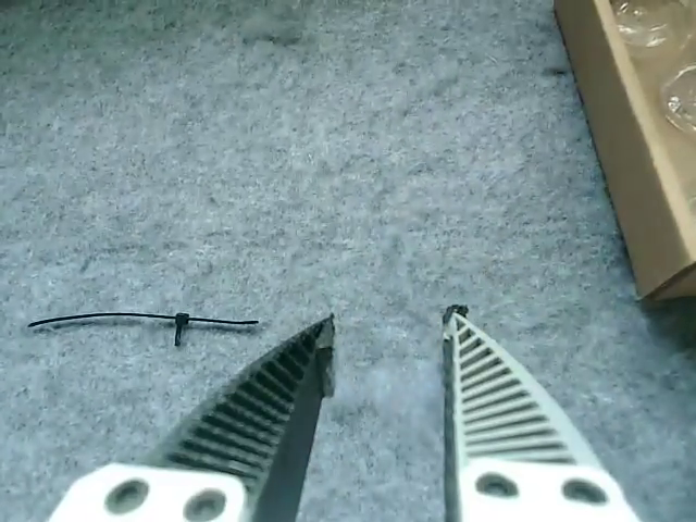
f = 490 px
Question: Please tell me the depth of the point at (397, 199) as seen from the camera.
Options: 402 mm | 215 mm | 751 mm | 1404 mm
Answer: 215 mm

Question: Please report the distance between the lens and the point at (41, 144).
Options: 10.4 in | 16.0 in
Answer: 10.4 in

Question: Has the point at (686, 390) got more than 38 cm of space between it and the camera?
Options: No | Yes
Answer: No

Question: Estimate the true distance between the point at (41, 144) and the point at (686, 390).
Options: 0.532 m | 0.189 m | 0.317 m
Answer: 0.317 m

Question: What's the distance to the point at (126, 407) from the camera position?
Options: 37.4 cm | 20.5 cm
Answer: 20.5 cm

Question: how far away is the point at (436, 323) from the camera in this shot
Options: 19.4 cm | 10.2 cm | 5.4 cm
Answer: 19.4 cm

